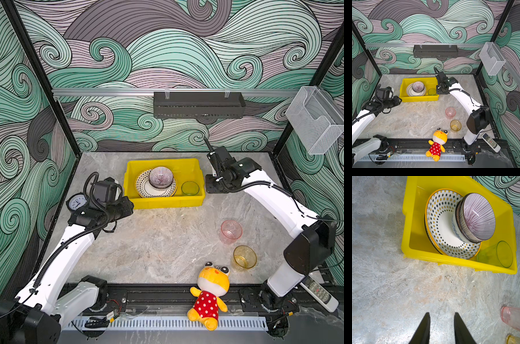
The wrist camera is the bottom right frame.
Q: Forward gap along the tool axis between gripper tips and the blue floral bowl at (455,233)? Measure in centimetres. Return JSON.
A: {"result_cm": 19.9}
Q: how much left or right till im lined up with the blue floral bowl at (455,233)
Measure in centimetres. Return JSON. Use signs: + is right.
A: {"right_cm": 4.2}
